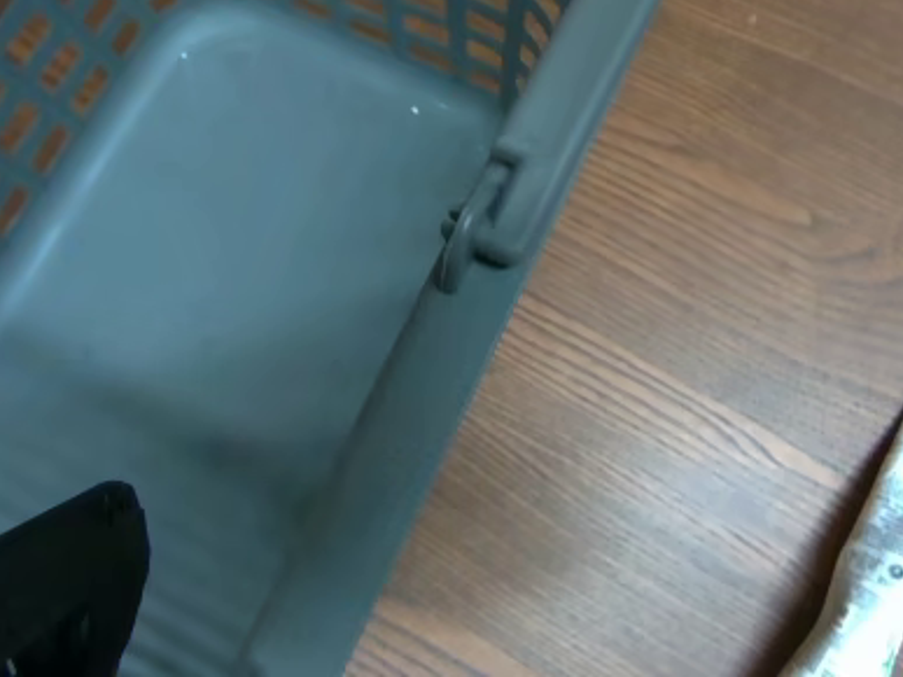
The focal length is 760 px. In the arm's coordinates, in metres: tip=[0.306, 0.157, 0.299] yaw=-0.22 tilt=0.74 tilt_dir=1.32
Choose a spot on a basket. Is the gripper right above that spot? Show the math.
Basket: pixel (201, 71)
Spot straight below the gripper: (515, 495)
Gap right in the picture ≈ -0.179 m
Gap up in the picture ≈ 0.224 m
Picture right, in the arm's axes = (cos(yaw), sin(yaw)) = (cos(-0.22), sin(-0.22)) = (0.976, -0.218)
Picture up, in the arm's axes = (-sin(yaw), cos(yaw)) = (0.218, 0.976)
Move = gap right × picture right + gap up × picture up = -0.179 × (0.976, -0.218) + 0.224 × (0.218, 0.976) = (-0.126, 0.258) m
New position = tip + move = (0.306, 0.157) + (-0.126, 0.258) = (0.180, 0.415) m
Length of the move = √((-0.126)² + 0.258²) = 0.287 m
Lined up (within 0.02 m)? 0.287 ≥ 0.02, so no
